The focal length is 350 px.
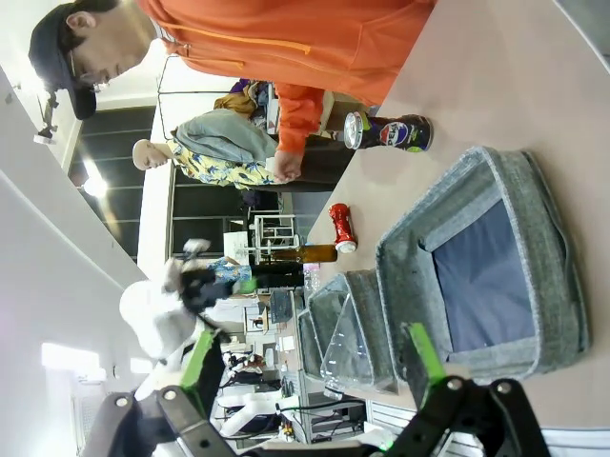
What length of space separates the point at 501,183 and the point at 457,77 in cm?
24.0

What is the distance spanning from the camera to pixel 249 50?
55.1 centimetres

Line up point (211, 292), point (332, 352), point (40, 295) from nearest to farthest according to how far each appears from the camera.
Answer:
point (211, 292) < point (332, 352) < point (40, 295)

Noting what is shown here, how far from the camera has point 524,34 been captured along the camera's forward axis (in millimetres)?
280

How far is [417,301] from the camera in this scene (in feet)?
1.676

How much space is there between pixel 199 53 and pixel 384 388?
78.4cm

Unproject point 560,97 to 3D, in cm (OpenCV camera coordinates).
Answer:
(25.3, -13.8, 25.4)

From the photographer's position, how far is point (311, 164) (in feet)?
5.607

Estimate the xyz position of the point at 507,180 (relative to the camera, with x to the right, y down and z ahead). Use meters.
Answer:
(0.177, -0.050, 0.264)

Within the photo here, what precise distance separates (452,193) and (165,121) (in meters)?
4.966

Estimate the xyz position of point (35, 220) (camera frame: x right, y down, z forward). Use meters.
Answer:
(-2.249, -0.136, 2.228)

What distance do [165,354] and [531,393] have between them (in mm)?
704

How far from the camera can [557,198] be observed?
0.279m

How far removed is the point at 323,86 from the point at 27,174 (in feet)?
8.856

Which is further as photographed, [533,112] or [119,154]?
[119,154]

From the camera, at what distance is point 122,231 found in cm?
477.0

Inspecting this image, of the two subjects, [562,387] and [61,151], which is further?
[61,151]

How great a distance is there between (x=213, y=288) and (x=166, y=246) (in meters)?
5.115

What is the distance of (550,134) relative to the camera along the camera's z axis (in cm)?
27.8

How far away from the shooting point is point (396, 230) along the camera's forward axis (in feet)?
1.552

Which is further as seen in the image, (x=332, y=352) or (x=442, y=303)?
(x=332, y=352)

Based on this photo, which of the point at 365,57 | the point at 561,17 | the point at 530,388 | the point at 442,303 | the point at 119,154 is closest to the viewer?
the point at 561,17

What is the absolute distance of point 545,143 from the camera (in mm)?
285
